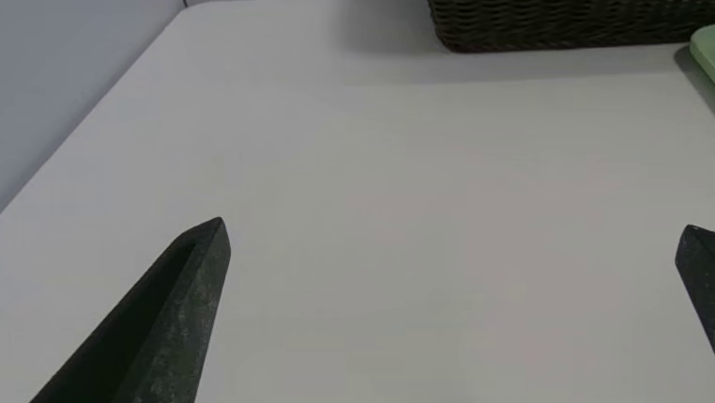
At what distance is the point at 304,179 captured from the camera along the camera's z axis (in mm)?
344

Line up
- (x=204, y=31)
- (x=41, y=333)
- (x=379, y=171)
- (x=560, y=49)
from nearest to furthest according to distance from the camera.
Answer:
(x=41, y=333)
(x=379, y=171)
(x=560, y=49)
(x=204, y=31)

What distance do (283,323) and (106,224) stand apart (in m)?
0.13

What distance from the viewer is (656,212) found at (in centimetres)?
28.5

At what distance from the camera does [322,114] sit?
0.41 m

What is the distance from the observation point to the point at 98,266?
0.30 metres

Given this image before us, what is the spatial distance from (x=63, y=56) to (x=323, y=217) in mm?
240

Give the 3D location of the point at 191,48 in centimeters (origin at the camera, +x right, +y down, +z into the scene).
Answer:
(-13.7, -12.7, 53.1)

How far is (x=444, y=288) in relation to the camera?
10.24 inches

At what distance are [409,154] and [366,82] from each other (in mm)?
107

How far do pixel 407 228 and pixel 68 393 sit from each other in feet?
0.74

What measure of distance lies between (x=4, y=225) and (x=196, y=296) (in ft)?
0.94

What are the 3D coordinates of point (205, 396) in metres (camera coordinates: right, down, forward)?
(-0.057, 0.074, 0.228)

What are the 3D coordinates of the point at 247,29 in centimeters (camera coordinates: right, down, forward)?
(-9.5, -15.0, 55.7)

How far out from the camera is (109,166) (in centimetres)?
38.0

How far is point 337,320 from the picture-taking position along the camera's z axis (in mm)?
252

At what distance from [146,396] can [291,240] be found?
0.22 meters

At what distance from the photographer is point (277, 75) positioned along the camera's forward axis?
46.6cm

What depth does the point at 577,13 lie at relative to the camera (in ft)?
1.41

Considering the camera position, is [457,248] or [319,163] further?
[319,163]

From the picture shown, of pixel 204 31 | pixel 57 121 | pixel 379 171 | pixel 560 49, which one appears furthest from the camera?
pixel 204 31

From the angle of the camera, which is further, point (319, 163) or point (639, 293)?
point (319, 163)

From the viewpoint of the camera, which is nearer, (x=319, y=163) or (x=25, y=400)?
(x=25, y=400)
